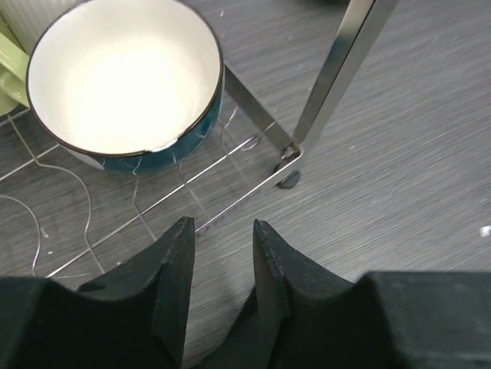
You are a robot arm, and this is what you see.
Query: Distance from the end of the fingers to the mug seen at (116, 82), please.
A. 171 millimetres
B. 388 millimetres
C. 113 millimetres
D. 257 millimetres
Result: C
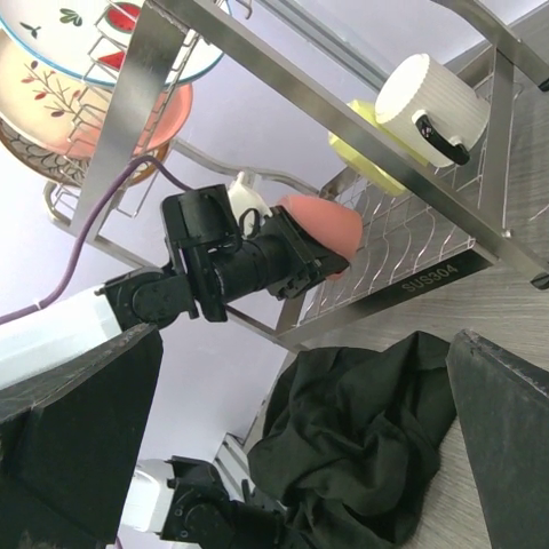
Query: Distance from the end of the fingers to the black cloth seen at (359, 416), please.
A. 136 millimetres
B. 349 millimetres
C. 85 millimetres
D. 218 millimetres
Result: B
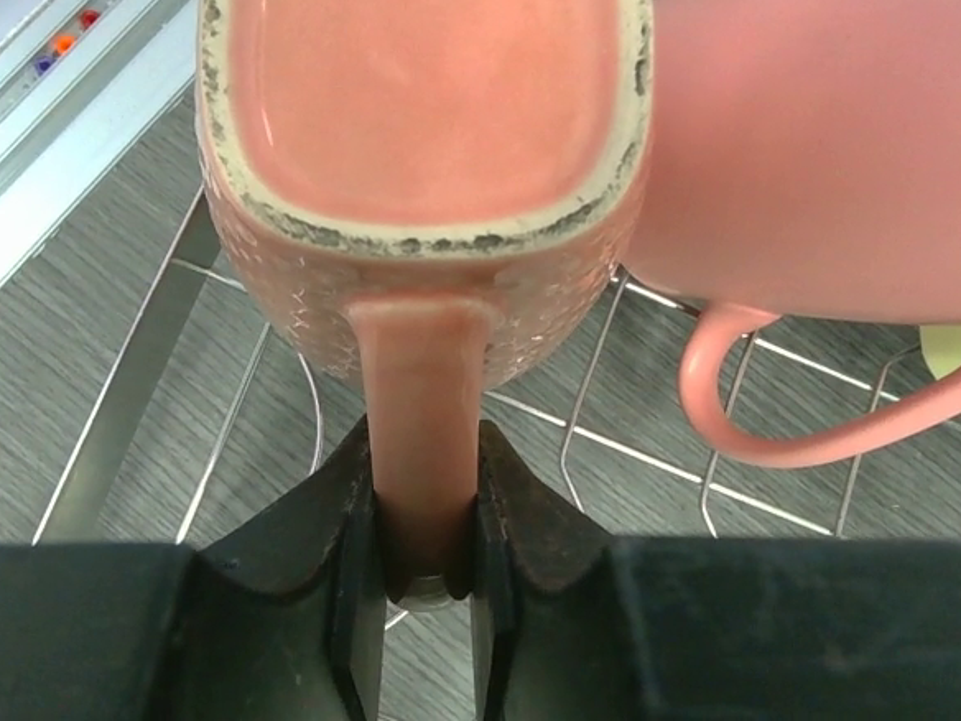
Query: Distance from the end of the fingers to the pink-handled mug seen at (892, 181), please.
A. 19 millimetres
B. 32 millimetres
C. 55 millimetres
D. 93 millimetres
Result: D
